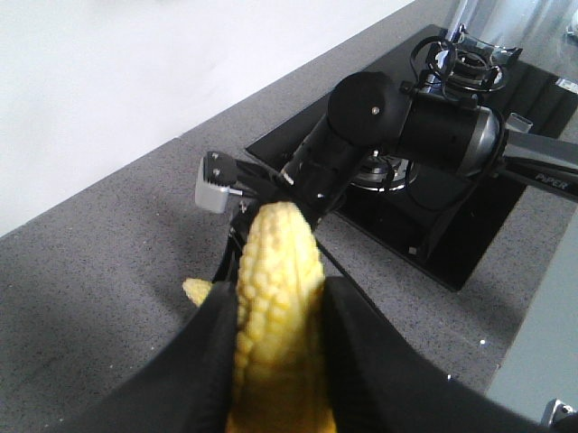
Q: Tell me the distance from the viewpoint to pixel (x=164, y=75). Answer in mm.
A: The camera is 663 millimeters from pixel (x=164, y=75).
Q: Compute the depth of pixel (x=152, y=213) in camera coordinates. Answer in mm.
A: The depth is 641 millimeters.
Q: From the camera, how far is pixel (x=88, y=276)? Answer in mm.
A: Close to 565 millimeters.
Q: Which is closer to where the photo was taken from, pixel (x=251, y=29) or pixel (x=266, y=289)?
A: Should be pixel (x=266, y=289).
